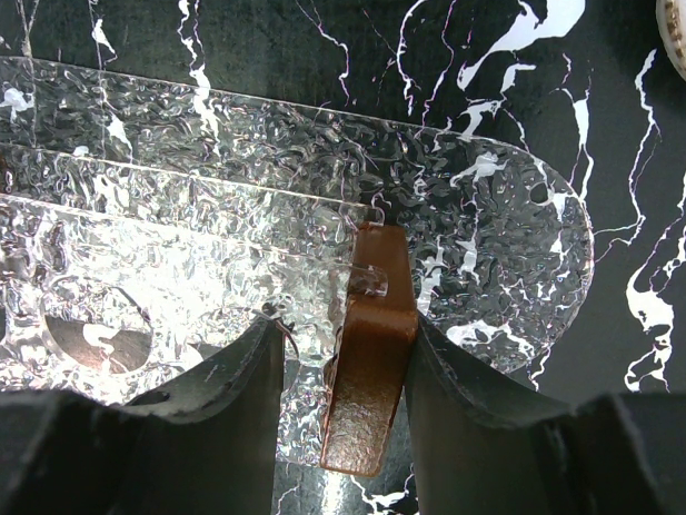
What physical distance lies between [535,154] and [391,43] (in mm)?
70

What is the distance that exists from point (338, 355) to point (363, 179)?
0.085 m

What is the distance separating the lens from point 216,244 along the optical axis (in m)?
0.193

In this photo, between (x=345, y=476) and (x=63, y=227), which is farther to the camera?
(x=345, y=476)

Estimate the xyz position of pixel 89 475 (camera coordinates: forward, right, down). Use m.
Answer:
(0.031, -0.018, 0.015)

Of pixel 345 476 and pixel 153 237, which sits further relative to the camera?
pixel 345 476

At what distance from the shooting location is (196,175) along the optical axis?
18.3 centimetres

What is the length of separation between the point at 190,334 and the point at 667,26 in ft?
0.724

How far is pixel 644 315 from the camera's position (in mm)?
193

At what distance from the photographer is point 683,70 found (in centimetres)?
13.9

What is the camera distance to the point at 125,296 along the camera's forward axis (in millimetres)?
207

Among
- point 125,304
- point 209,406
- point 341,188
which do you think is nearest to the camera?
point 209,406

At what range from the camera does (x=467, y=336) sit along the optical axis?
0.203m

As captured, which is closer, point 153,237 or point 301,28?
point 301,28

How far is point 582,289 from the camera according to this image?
0.621 feet

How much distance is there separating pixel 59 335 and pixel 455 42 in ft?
0.743

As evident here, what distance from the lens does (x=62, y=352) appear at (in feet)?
0.736

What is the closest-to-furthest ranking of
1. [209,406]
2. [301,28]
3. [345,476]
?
[209,406], [301,28], [345,476]

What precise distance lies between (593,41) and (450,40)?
0.165 feet

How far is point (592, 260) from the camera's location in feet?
0.600

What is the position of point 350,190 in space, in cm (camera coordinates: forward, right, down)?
(18.0, 0.3, -2.7)

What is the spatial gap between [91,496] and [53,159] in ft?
0.646

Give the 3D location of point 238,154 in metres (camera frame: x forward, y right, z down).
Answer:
(0.178, -0.042, -0.042)
